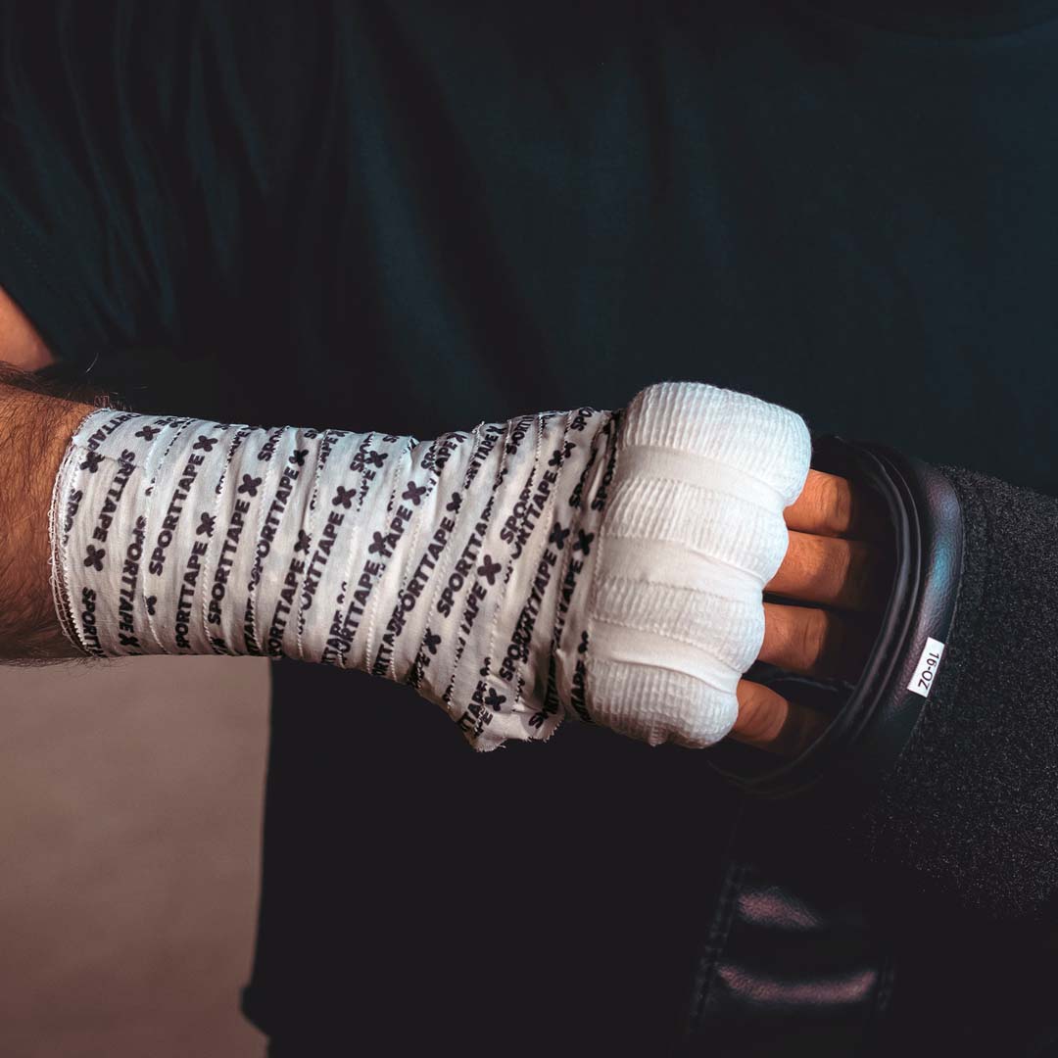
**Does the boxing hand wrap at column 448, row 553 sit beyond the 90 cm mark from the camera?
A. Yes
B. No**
B.

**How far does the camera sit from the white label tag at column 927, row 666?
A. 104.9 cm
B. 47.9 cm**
B.

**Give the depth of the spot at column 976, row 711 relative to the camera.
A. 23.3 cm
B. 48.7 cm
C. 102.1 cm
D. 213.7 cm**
B.

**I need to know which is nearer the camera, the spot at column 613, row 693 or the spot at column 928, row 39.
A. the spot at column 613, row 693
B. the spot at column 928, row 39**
A.

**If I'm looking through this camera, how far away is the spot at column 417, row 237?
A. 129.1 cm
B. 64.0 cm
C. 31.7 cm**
B.

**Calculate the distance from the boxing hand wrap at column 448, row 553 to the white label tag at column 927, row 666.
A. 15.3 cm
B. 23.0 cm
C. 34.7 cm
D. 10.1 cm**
A.

